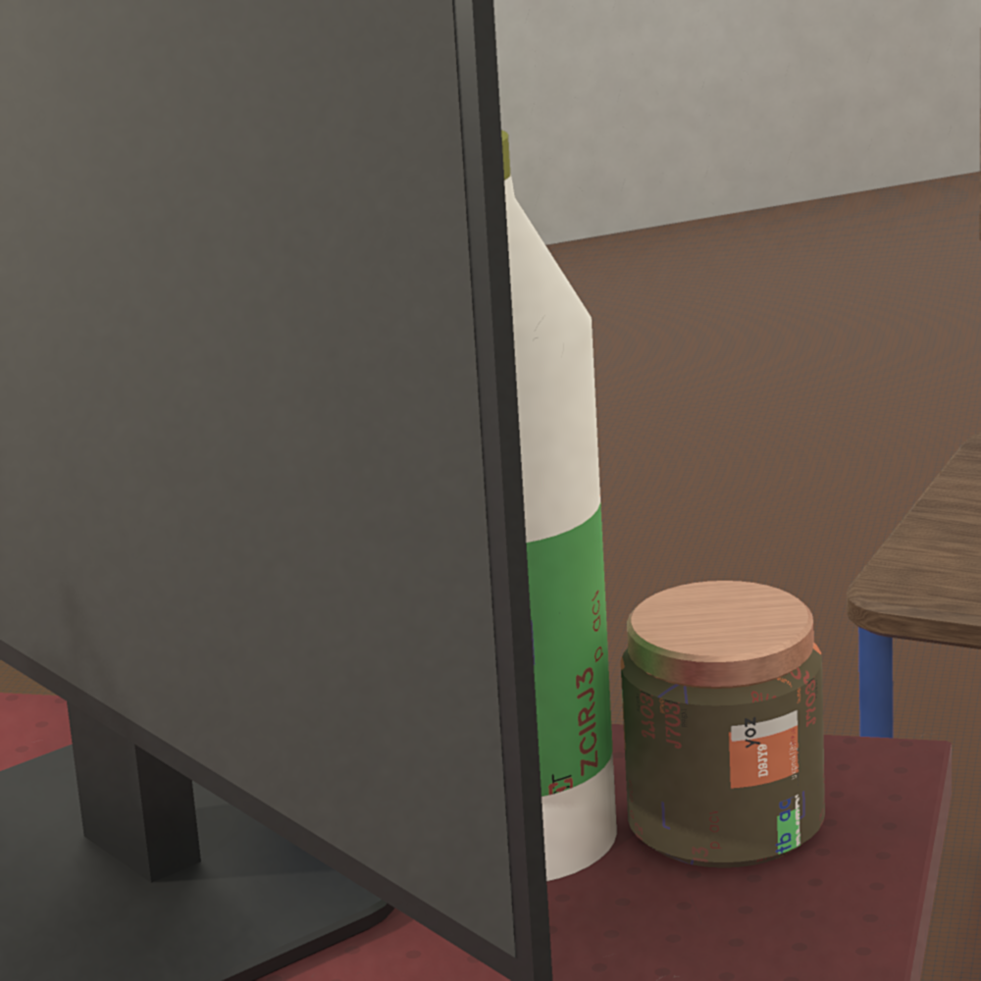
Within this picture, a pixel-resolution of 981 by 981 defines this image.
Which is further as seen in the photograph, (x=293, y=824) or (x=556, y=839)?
(x=556, y=839)

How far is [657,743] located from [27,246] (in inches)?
12.93

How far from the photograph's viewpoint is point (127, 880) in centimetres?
120.9

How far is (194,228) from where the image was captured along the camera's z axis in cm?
100.3

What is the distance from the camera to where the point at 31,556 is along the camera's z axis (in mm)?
1185

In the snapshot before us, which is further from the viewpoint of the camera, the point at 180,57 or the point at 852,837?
the point at 852,837

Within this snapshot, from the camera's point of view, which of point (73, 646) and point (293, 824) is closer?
point (293, 824)

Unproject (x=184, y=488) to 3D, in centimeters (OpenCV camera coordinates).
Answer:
(-11.3, -0.1, 106.3)

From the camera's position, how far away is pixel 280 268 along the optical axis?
96.6cm

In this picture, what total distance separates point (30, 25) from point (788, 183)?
3.982 m

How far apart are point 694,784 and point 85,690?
0.832 ft

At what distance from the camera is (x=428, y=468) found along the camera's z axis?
0.928 metres

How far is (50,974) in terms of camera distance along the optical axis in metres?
1.143

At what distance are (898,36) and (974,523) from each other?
8.478 feet

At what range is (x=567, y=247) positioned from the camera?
4820mm

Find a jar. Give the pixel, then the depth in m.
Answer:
(723, 723), 1.176 m

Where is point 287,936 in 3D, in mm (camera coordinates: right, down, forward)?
(-82, 180, 1159)

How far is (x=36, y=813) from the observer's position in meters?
1.268
